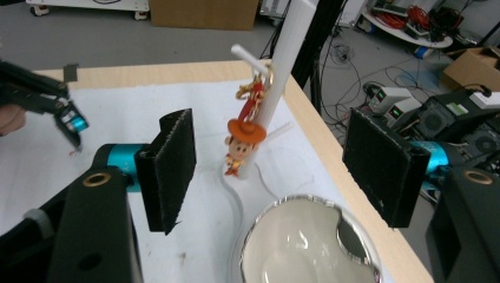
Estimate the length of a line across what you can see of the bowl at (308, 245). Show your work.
Actual span ≈ 11.1 cm
Opposite edges: (245, 238), (368, 238)
Span in the image = 368 - 245 = 123 px
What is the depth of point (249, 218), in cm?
32.8
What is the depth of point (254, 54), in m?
1.811
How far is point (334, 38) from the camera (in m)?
2.333
